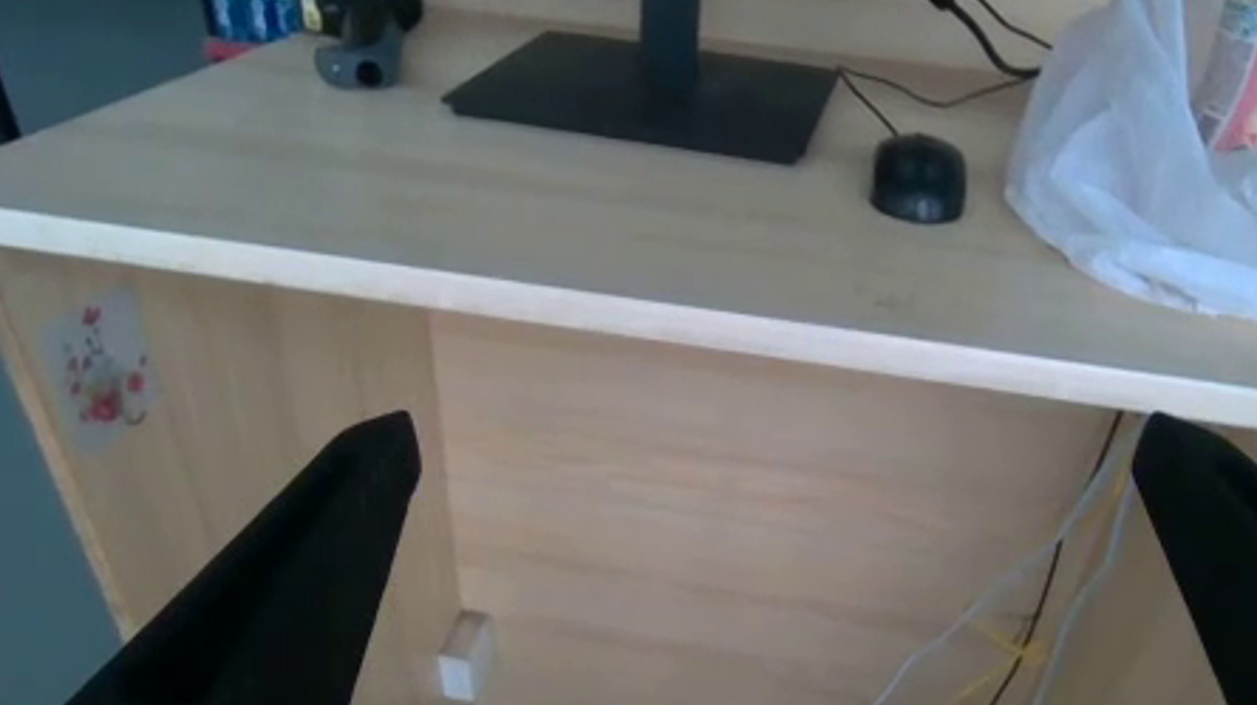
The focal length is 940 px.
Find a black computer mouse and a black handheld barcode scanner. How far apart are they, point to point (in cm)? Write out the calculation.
Black computer mouse: at (918, 182), depth ≈ 50.7 cm
Black handheld barcode scanner: at (363, 21), depth ≈ 62.3 cm
Difference in the image plane ≈ 37.8 cm
Depth difference = 62.3 - 50.7 = 11.6 cm
Total distance = sqrt(difference in the image plane^2 + depth difference^2) = sqrt(37.8^2 + 11.6^2) = 39.5 cm
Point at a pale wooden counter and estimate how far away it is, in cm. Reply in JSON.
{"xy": [519, 222], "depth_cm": 45.7}
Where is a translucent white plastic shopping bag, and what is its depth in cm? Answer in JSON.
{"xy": [1227, 208], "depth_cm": 43.1}
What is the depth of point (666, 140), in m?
0.565
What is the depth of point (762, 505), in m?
1.083
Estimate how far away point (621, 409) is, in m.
1.020
